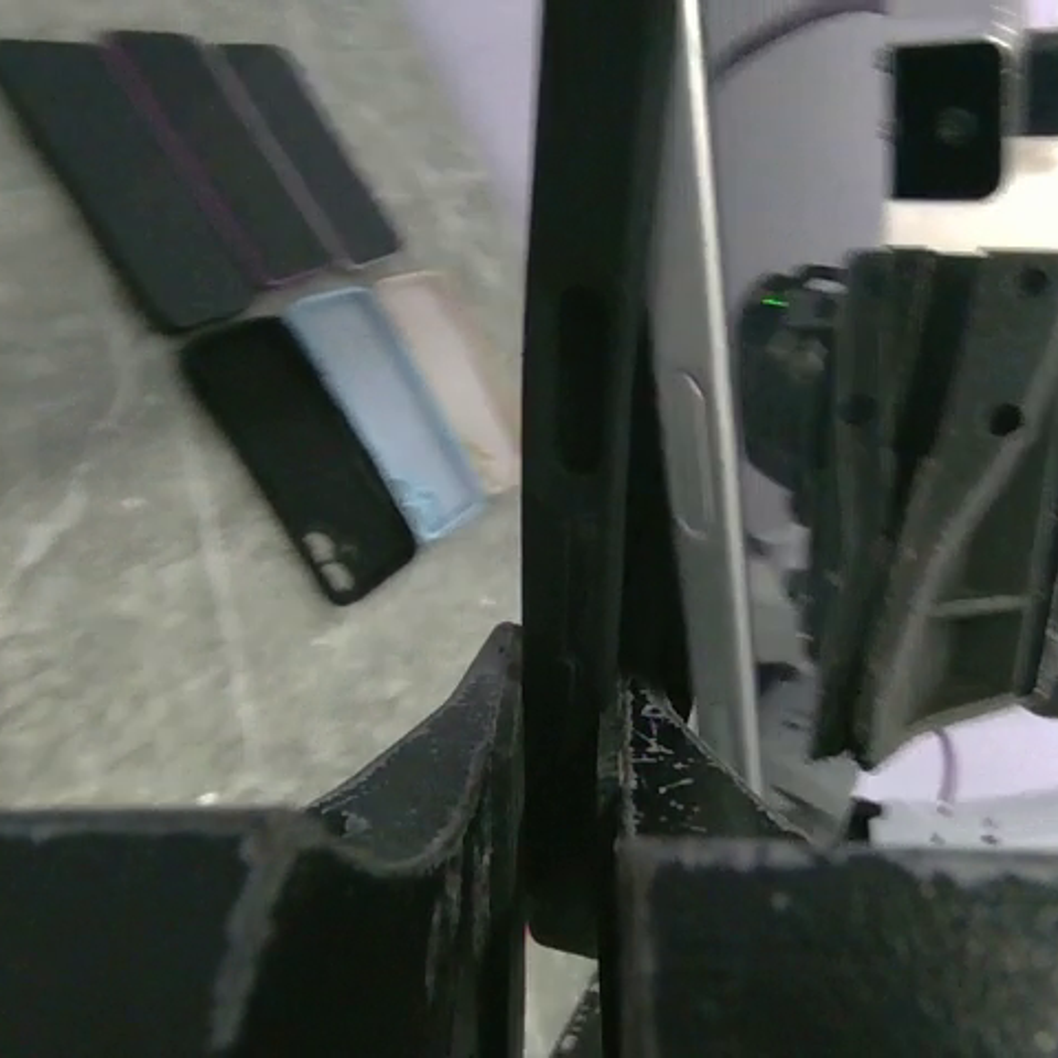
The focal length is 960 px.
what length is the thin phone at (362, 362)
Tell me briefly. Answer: Around 15.7 centimeters, longest side.
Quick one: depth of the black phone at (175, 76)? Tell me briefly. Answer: 50.8 centimeters from the camera.
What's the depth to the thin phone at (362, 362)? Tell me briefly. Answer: 55.8 centimeters or so.
